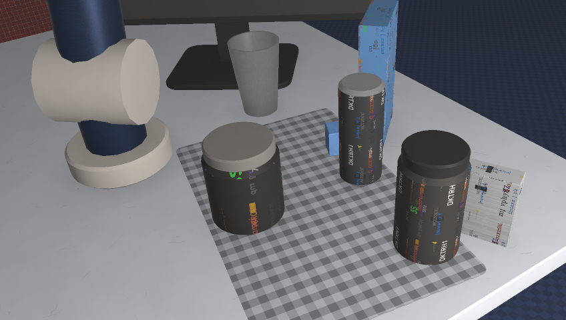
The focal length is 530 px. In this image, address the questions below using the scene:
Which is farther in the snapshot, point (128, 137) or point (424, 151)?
point (128, 137)

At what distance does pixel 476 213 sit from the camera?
0.56 metres

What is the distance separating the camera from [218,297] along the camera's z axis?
53.8 cm

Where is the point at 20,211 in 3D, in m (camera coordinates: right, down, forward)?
(-0.332, 0.065, 0.674)

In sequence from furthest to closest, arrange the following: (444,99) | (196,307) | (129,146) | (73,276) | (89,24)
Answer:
(444,99) > (129,146) > (89,24) > (73,276) > (196,307)

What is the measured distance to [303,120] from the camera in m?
0.80

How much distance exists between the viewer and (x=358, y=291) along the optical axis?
52.9cm

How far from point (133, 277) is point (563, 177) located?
1.701 ft

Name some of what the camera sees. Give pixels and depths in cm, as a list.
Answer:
- jar (243, 177): 55.3 cm
- box (492, 201): 54.1 cm
- can (361, 128): 60.9 cm

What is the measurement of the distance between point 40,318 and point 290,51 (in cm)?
63.3

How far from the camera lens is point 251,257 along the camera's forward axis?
0.58 meters

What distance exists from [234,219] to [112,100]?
20.5 cm

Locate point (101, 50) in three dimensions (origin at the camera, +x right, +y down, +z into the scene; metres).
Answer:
(-0.214, -0.130, 0.630)

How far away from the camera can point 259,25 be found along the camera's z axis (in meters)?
1.13

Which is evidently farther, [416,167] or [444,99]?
[444,99]

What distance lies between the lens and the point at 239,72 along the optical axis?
77.8 centimetres

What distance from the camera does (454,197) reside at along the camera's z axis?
1.620 feet

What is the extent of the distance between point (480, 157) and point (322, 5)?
36.4cm
